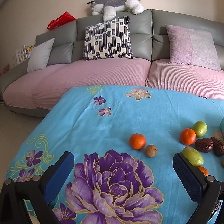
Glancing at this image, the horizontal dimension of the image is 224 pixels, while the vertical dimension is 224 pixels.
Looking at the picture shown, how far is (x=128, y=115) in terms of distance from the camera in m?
0.327

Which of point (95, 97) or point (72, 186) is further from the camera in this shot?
point (95, 97)

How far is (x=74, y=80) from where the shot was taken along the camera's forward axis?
2.050 ft

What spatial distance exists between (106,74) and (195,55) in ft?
1.985

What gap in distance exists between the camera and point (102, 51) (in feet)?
2.633

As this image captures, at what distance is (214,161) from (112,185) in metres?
0.225

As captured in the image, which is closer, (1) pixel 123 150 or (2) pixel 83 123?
(1) pixel 123 150

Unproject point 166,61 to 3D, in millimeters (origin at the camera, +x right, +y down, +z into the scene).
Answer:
(389, -381, 756)

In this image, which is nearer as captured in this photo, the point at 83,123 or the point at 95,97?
the point at 83,123

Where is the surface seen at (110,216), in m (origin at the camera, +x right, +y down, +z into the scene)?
(-0.008, 0.167, 0.138)

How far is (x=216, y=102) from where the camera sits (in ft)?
1.044

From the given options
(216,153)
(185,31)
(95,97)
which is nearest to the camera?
(216,153)

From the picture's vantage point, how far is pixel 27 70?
1152mm

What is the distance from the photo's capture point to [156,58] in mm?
869

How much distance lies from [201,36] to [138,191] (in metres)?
1.015

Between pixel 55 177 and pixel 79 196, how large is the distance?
144mm

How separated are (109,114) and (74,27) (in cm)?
126.9

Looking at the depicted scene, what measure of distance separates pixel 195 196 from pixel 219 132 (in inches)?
11.66

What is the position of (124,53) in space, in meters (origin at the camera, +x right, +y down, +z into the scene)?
(0.083, -0.424, 0.790)

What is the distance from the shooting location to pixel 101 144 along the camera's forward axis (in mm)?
260

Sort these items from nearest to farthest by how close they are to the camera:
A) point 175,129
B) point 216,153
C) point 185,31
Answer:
1. point 216,153
2. point 175,129
3. point 185,31

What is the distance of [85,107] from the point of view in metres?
0.377

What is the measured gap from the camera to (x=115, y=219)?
0.433ft
